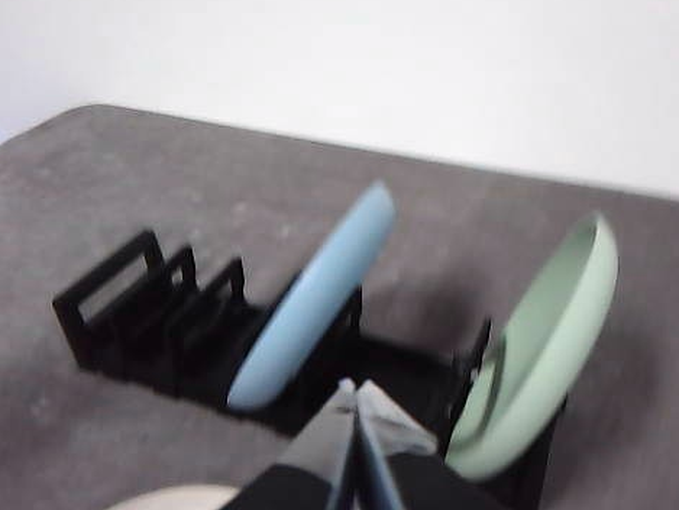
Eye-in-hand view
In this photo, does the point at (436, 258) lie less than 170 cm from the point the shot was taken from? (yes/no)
yes
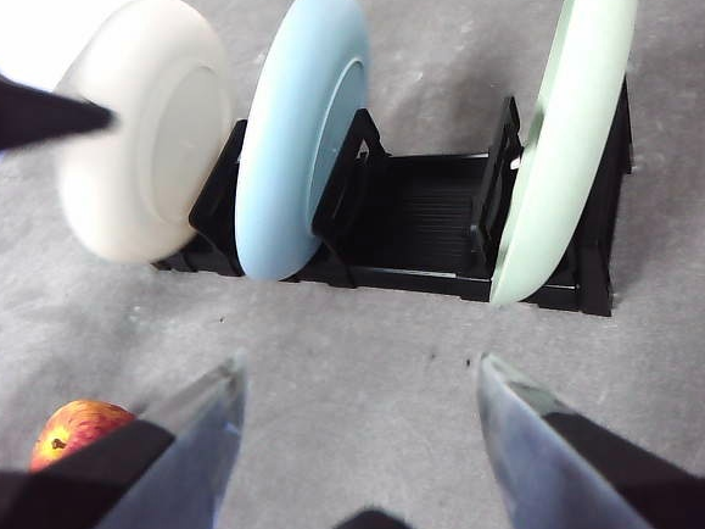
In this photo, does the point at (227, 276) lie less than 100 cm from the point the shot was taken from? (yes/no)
yes
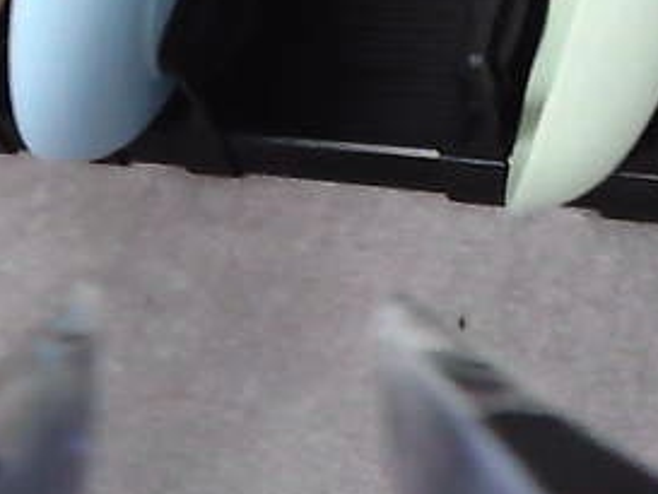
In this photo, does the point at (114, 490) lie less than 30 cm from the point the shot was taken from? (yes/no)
no
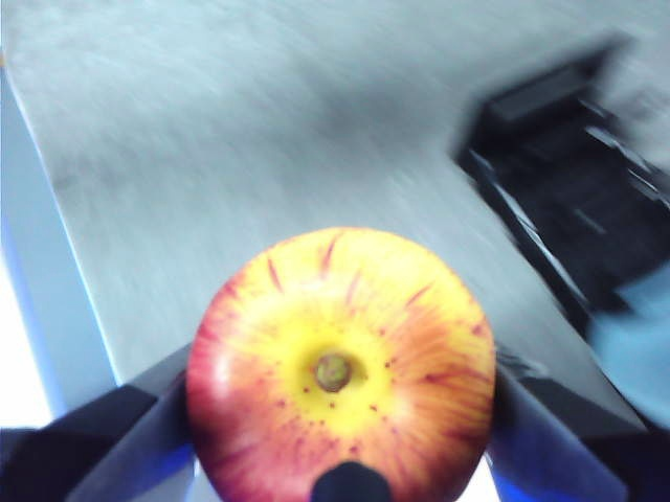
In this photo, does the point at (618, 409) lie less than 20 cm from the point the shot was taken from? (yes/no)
no
